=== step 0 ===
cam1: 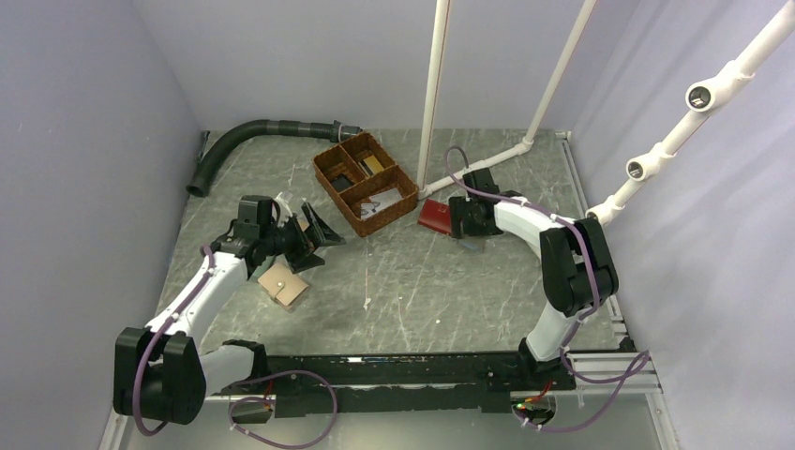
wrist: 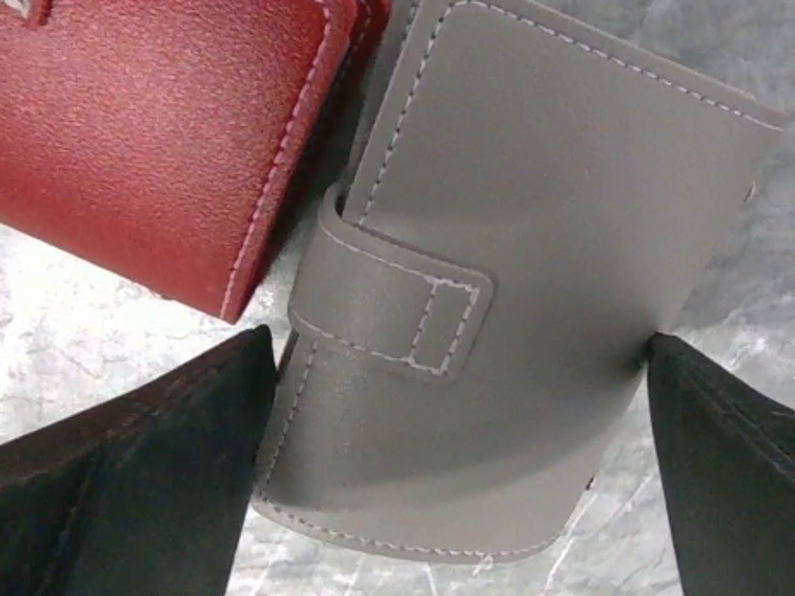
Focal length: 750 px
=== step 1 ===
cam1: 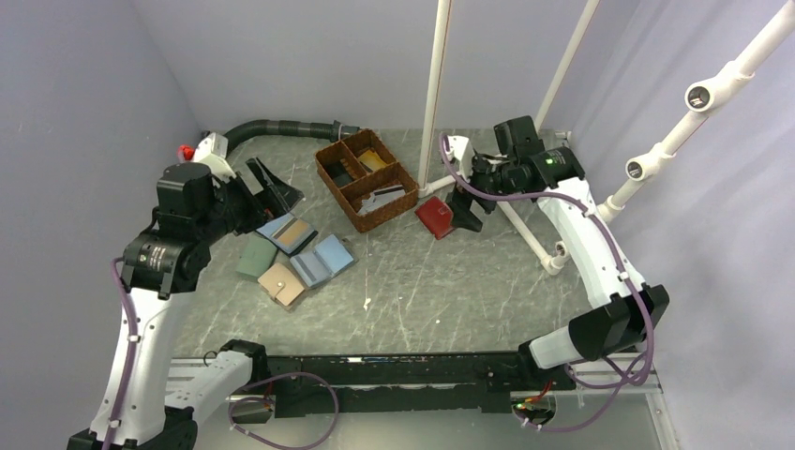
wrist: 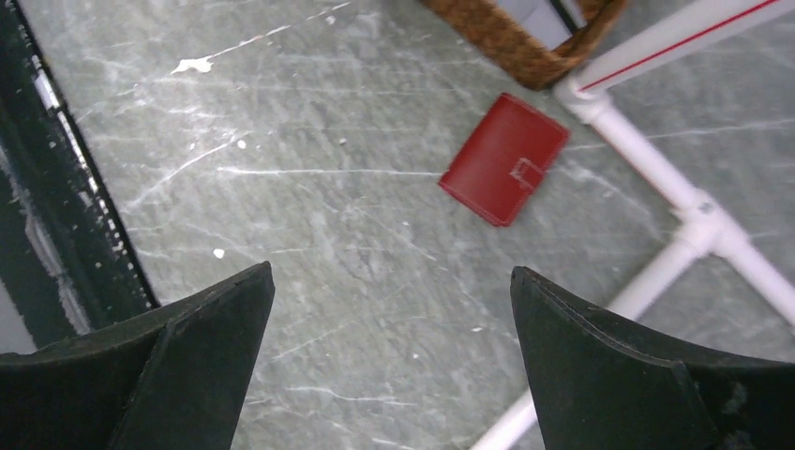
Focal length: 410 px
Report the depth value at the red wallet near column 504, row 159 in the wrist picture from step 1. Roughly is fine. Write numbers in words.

Thirty-seven centimetres

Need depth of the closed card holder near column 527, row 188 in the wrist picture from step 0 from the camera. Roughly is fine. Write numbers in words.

Twelve centimetres

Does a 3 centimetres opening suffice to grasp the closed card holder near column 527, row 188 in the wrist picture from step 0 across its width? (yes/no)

No

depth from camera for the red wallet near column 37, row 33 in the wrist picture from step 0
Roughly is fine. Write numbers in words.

Eleven centimetres

